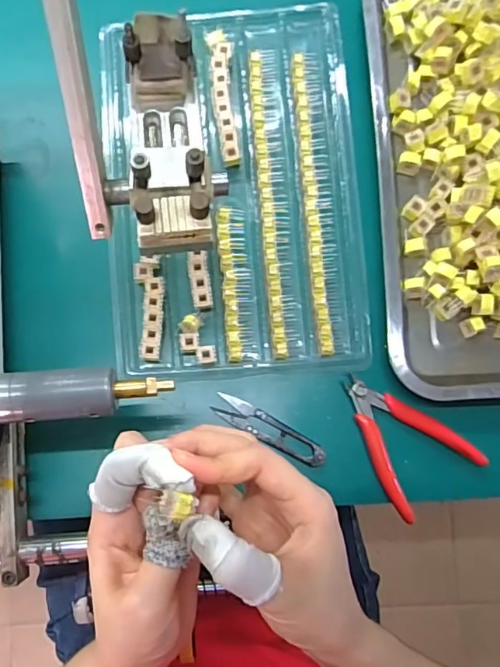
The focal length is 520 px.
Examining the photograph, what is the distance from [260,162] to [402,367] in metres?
0.208

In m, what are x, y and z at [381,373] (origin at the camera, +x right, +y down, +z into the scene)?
(0.107, 0.037, 0.443)

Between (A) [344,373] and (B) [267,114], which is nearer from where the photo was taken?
(A) [344,373]

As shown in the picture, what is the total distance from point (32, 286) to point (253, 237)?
7.97 inches

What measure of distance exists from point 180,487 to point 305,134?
0.348 metres

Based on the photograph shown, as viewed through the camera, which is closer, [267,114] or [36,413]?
[36,413]

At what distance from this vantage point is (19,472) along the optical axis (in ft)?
1.218

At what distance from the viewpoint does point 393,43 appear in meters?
0.506

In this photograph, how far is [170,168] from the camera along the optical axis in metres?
0.285

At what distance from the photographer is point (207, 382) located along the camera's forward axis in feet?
1.420

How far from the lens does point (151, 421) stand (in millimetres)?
428

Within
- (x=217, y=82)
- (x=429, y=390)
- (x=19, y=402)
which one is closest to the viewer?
(x=19, y=402)

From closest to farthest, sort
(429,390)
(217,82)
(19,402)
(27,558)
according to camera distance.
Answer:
(19,402), (27,558), (429,390), (217,82)

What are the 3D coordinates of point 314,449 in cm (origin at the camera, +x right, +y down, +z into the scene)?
(5.2, 9.8, 42.7)

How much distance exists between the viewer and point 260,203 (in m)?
0.459

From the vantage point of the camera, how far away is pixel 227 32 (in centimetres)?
50.4

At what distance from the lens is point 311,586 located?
9.09 inches

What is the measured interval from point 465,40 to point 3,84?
0.387m

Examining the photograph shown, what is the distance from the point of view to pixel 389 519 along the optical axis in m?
1.205

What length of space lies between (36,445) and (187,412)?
127mm

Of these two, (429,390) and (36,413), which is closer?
(36,413)

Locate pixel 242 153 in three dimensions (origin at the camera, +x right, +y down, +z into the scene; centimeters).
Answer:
(-0.9, -15.2, 48.1)

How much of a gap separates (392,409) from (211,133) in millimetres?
284
